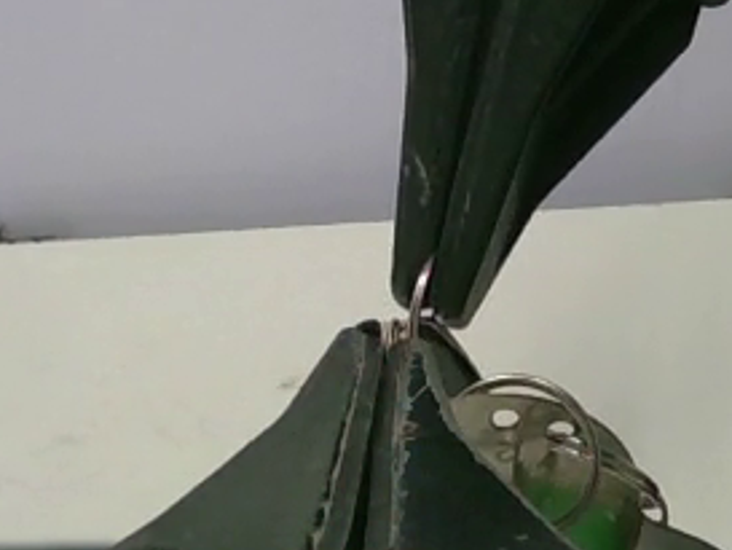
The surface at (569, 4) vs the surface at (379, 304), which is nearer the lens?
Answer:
The surface at (569, 4)
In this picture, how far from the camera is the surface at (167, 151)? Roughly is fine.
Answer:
88 centimeters
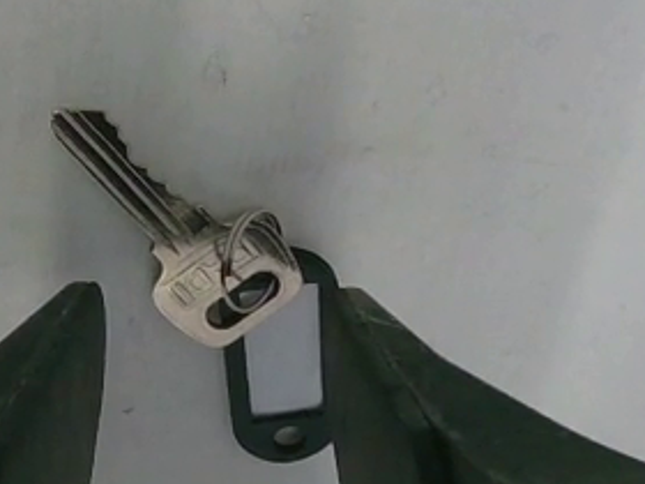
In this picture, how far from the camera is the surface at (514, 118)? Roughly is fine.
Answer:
16 centimeters
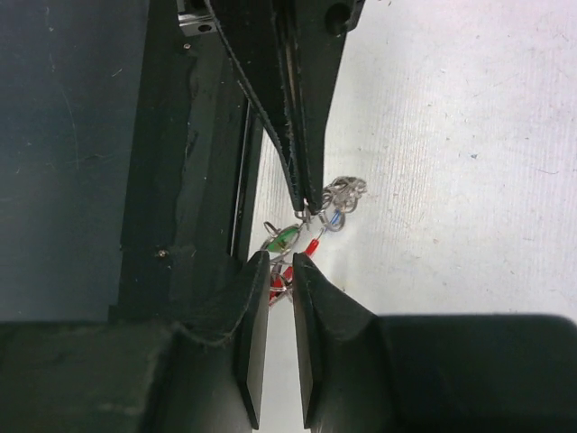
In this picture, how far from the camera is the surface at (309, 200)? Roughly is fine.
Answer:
15 centimeters
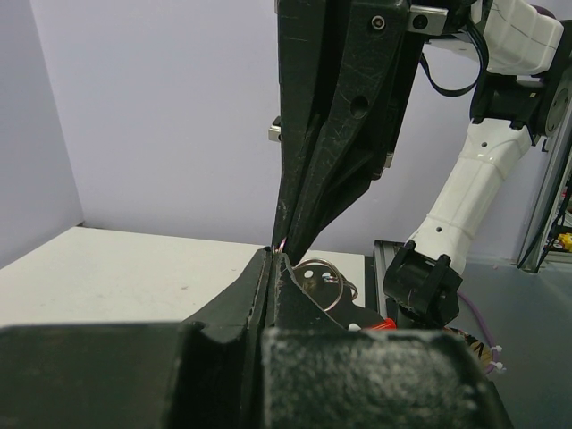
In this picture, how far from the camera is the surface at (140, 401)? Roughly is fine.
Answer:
3 centimeters
